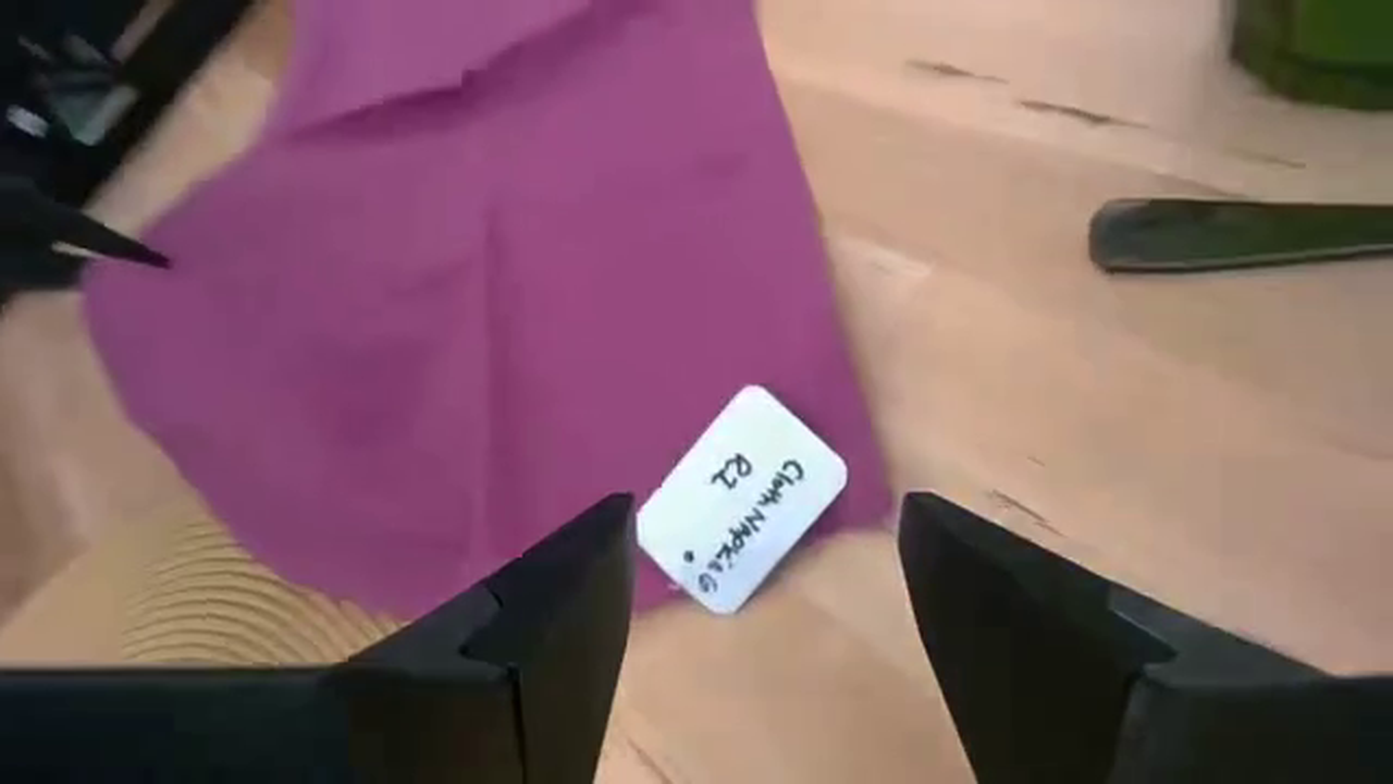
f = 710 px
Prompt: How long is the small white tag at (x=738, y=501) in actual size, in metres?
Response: Somewhere around 0.048 metres.

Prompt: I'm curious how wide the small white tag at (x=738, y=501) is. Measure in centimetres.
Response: Around 3.4 centimetres across.

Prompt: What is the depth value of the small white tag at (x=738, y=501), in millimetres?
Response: Looks like 164 millimetres.

